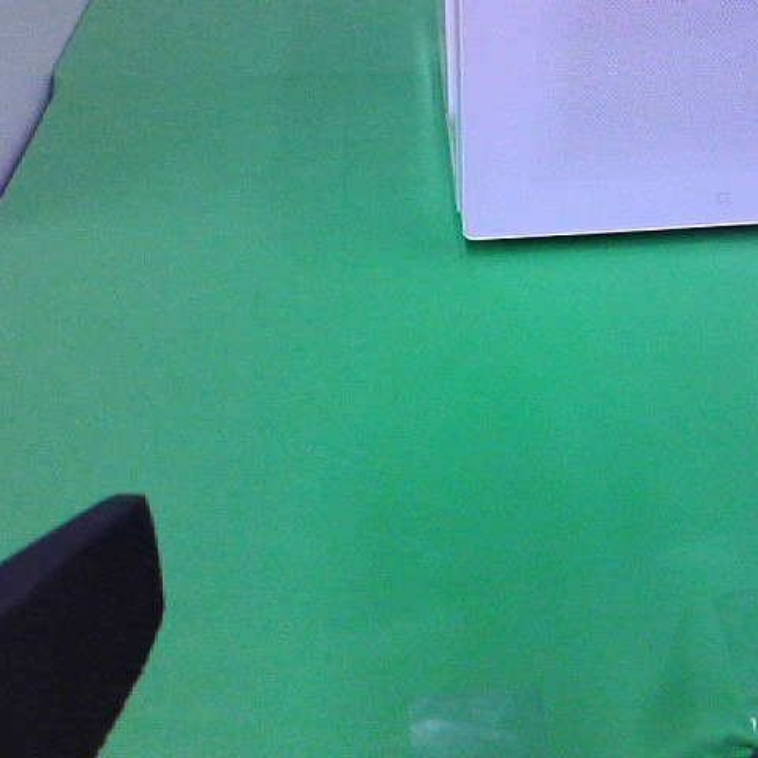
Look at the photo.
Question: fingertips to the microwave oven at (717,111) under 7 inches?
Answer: No.

